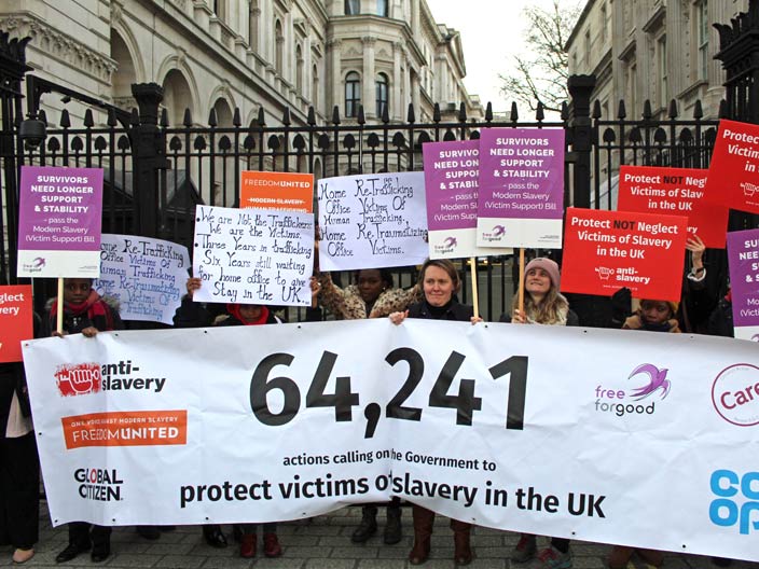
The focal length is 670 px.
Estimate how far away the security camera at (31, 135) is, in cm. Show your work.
Opposite edges: (32, 117), (32, 149)
True size ≈ 24.9 cm
Apparent size = 149 - 117 = 32 px
Depth = focal length · true size / apparent size = 670 · 24.9 / 32 = 521.3 cm
